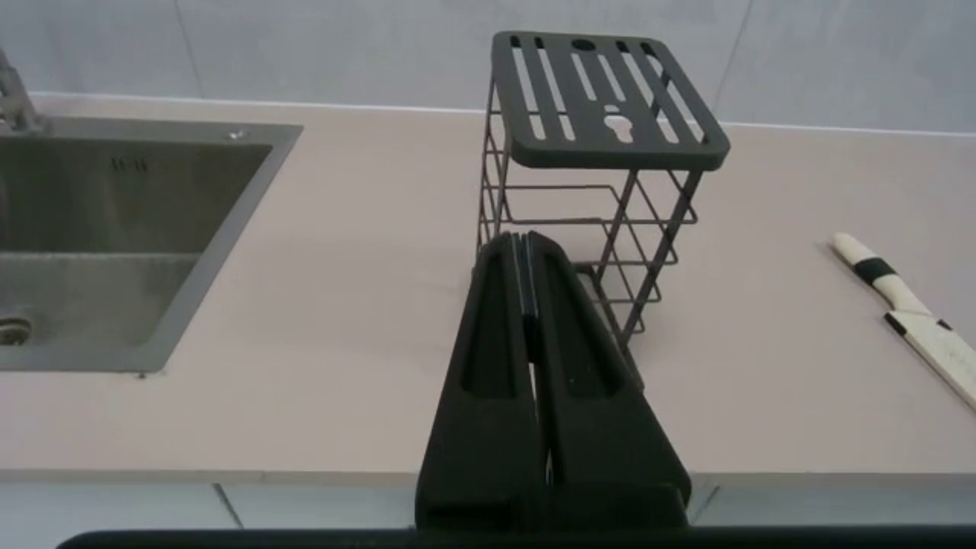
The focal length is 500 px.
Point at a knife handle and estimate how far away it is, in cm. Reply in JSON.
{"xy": [873, 269], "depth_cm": 48.0}
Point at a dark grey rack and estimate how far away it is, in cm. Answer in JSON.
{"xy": [581, 84], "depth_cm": 26.8}
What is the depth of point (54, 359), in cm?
35.6
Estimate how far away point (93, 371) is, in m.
0.349
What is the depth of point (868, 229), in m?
0.569
